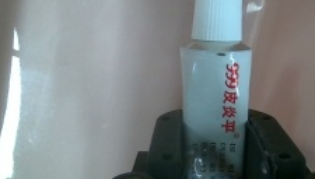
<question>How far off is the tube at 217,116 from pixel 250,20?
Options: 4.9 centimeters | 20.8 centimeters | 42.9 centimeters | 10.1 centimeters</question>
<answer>10.1 centimeters</answer>
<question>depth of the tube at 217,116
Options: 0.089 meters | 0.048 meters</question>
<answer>0.089 meters</answer>
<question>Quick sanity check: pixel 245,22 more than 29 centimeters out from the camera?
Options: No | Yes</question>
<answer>No</answer>
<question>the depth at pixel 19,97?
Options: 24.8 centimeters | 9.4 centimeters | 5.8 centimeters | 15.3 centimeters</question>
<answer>15.3 centimeters</answer>
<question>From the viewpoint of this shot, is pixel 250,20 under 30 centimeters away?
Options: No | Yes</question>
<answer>Yes</answer>
